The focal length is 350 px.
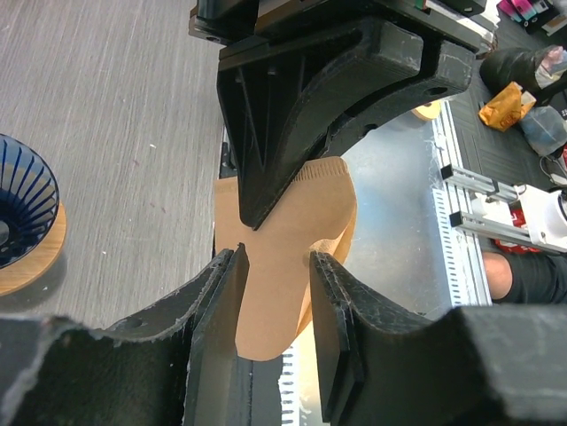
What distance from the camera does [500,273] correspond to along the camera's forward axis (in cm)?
79.8

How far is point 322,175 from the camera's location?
15.1 centimetres

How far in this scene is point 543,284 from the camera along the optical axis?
33.73 inches

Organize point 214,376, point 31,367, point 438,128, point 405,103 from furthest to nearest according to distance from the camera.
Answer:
point 438,128
point 405,103
point 214,376
point 31,367

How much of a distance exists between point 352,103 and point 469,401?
10.5 cm

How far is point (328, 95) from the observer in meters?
0.116

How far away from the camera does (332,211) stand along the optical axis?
15.0 centimetres

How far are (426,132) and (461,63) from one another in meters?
0.761

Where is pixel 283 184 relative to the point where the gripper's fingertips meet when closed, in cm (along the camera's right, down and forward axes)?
(0.3, -3.2, 1.0)

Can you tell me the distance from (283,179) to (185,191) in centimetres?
34.7

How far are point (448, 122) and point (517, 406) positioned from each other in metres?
0.959

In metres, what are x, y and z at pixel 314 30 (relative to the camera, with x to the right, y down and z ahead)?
(0.010, -0.058, 0.108)

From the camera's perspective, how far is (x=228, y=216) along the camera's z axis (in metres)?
0.198

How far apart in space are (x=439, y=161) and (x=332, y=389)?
2.605ft

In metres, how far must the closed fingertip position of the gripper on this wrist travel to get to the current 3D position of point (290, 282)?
0.034

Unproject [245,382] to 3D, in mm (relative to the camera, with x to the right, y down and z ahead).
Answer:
(-47, 206, 427)

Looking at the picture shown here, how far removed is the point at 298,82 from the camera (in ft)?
0.431

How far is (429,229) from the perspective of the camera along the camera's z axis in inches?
27.28

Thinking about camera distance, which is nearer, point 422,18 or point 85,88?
point 422,18

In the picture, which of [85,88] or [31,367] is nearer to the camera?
[31,367]

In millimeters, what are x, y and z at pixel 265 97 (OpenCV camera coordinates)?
(-8, -52, 153)

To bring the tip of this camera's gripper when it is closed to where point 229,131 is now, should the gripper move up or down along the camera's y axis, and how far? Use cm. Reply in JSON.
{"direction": "up", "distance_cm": 6.0}

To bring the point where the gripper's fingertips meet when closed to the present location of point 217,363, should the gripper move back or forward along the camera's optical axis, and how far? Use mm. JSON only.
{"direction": "back", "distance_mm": 60}

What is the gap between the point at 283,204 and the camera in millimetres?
169

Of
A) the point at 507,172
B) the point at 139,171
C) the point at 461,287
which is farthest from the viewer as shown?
the point at 507,172

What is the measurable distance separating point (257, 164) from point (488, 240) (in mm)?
810

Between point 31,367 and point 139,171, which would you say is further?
point 139,171
